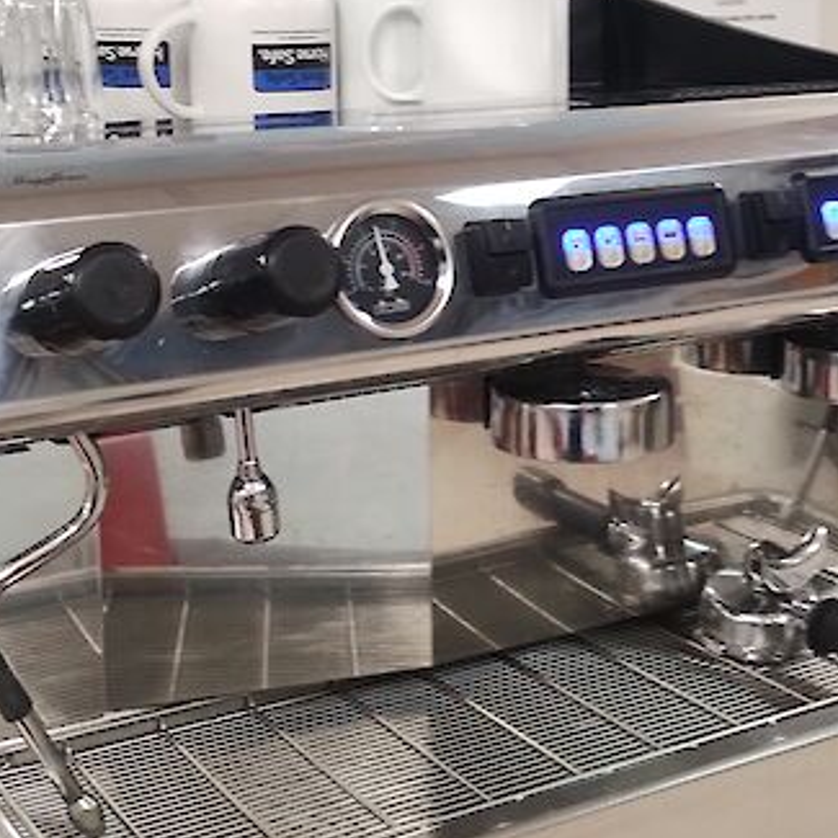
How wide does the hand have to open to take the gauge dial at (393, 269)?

7.2 centimetres

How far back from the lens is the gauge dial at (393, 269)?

134.0 centimetres

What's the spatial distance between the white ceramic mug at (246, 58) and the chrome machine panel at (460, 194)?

28.8 centimetres

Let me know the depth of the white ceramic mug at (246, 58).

160.8 centimetres

